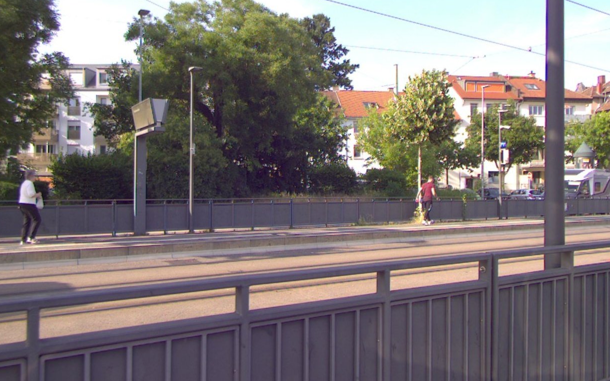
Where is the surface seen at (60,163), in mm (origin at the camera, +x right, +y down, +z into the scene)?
(-10897, -1129, 20973)

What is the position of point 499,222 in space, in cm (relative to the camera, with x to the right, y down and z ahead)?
(668, 106, 1787)

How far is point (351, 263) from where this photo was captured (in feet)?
32.8

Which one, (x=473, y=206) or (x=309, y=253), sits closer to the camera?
(x=309, y=253)

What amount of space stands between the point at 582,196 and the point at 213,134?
19.7 meters

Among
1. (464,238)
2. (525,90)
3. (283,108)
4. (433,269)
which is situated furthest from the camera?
(525,90)

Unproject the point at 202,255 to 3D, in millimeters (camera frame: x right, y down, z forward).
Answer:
(-2291, 1390, 10800)

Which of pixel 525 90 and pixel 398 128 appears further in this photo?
pixel 525 90

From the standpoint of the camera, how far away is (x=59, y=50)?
18.2m

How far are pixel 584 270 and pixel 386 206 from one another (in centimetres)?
1109

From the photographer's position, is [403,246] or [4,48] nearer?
[403,246]

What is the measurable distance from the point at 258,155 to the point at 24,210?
72.8ft

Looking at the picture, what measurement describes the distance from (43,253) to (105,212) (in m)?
3.41

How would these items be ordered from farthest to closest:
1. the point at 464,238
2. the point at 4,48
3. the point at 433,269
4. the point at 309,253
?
the point at 4,48, the point at 464,238, the point at 309,253, the point at 433,269

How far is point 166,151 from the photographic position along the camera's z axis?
71.9 ft

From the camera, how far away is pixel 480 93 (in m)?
67.1

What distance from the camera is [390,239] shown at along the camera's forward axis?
564 inches

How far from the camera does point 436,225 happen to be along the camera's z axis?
16.0 m

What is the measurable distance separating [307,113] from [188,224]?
1052 inches

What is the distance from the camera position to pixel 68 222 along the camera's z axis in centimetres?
1212

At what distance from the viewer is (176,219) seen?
13.8 meters

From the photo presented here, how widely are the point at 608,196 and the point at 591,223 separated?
8741mm

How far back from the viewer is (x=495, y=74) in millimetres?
72280
